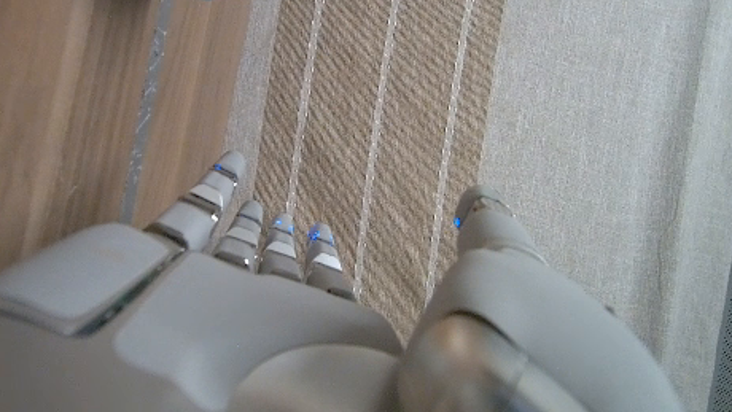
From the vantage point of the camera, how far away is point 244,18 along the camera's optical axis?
416 millimetres

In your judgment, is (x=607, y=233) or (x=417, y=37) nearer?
(x=417, y=37)

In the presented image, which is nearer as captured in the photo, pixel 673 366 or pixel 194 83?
pixel 194 83

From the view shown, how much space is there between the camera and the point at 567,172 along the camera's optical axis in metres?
0.560

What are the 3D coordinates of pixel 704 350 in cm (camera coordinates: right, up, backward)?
(49.1, -19.6, -62.2)

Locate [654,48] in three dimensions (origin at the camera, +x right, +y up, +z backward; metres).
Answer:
(0.419, 0.218, -0.590)

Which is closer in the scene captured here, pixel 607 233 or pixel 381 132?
pixel 381 132

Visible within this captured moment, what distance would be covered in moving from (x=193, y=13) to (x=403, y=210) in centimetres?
34.1

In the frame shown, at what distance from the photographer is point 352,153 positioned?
18.93 inches

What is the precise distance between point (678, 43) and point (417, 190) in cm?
45.0

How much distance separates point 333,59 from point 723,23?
59.8 centimetres

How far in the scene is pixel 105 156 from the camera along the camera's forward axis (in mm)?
167

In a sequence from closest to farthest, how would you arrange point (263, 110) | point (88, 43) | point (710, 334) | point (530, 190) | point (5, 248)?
point (5, 248) → point (88, 43) → point (263, 110) → point (530, 190) → point (710, 334)

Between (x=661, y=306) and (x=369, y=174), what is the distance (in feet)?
1.543

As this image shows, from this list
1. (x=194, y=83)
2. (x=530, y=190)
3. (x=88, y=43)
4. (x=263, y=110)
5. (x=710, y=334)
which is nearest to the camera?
(x=88, y=43)

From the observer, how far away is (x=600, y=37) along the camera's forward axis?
1.864ft

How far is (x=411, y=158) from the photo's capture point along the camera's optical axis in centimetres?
50.2

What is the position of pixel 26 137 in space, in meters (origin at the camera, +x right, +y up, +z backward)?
(-0.125, 0.023, -0.110)

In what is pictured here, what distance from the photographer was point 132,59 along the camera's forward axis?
174 millimetres

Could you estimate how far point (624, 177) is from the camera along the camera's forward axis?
0.582m

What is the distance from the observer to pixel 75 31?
0.124 meters

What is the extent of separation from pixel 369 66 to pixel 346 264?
25.4 cm

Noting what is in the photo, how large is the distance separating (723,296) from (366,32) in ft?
2.111
